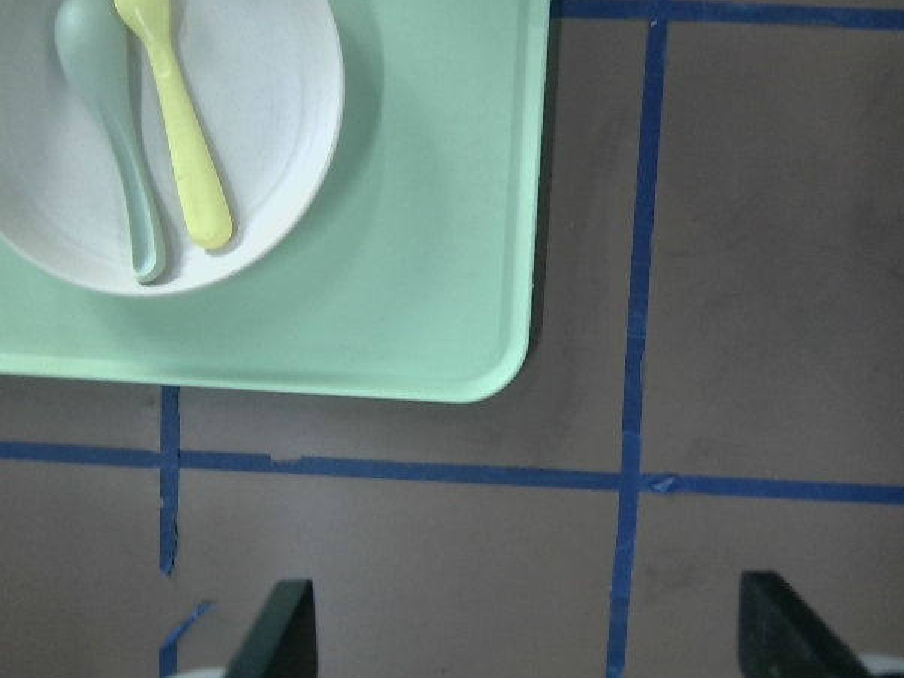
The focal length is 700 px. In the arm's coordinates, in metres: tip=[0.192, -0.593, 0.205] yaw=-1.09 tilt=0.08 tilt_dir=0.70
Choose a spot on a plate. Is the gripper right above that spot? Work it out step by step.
Plate: at (260, 47)
Spot straight below the gripper: (505, 442)
Offset right in the picture ~ -0.116 m
Offset up in the picture ~ 0.203 m
Picture right, in the arm's axes = (cos(yaw), sin(yaw)) = (cos(-1.09), sin(-1.09)) = (0.462, -0.887)
Picture up, in the arm's axes = (-sin(yaw), cos(yaw)) = (0.887, 0.462)
Move = offset right * picture right + offset up * picture up = -0.116 * (0.462, -0.887) + 0.203 * (0.887, 0.462) = (0.126, 0.197) m
New position = tip + move = (0.192, -0.593) + (0.126, 0.197) = (0.318, -0.396) m
Distance to move = sqrt(0.126**2 + 0.197**2) = 0.234 m
Lined up (within 0.02 m)? 0.234 >= 0.02, so no
